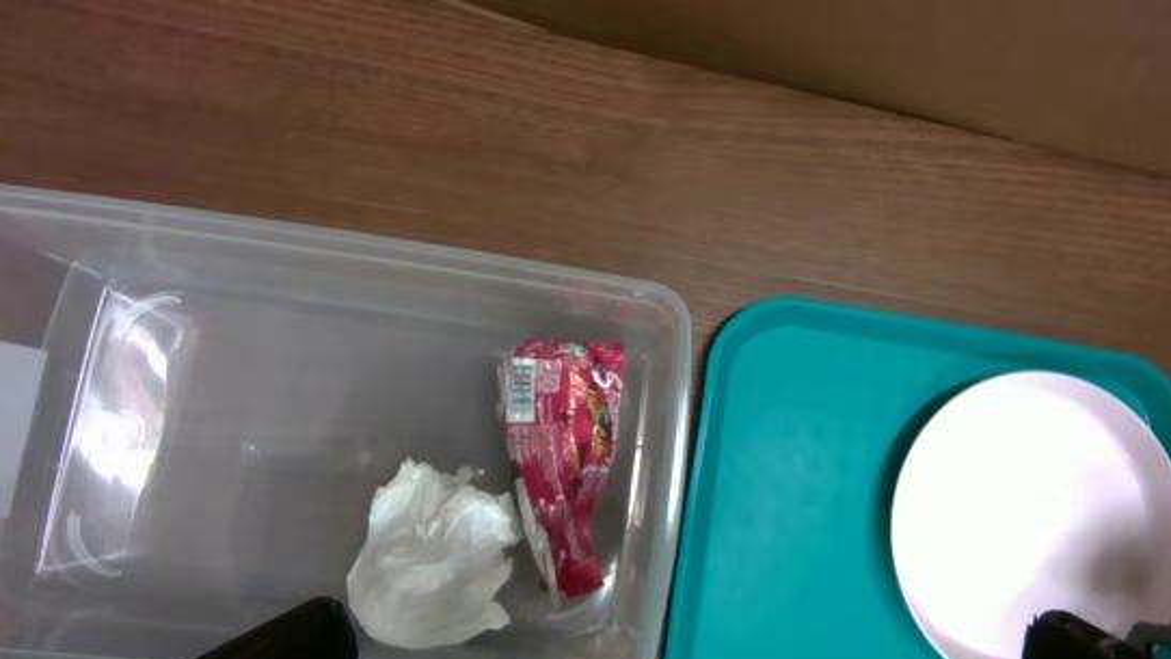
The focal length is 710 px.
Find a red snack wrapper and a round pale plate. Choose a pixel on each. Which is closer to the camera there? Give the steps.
Red snack wrapper: at (562, 377), depth ≈ 37.2 cm
Round pale plate: at (1038, 508), depth ≈ 42.6 cm
Comparison: 37.2 < 42.6
Closer to the camera: red snack wrapper
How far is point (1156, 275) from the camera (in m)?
0.461
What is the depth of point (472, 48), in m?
0.421
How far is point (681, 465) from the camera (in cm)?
30.4
